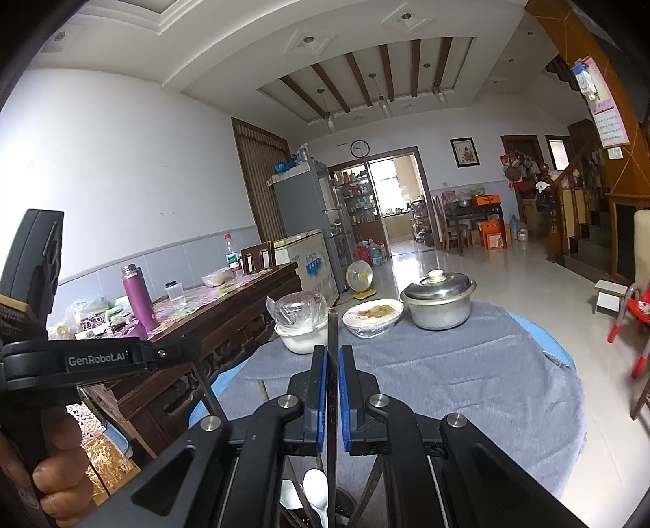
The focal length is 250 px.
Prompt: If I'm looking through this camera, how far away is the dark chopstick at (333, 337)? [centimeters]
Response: around 12.2 centimeters

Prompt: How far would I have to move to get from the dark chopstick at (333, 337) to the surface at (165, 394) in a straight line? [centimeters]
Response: around 57.5 centimeters

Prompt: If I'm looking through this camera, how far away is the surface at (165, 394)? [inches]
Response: around 18.3 inches

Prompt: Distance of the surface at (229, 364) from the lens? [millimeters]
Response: around 701 millimeters

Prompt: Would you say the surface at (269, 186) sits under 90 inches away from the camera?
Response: no

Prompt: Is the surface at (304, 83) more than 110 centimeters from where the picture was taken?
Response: yes

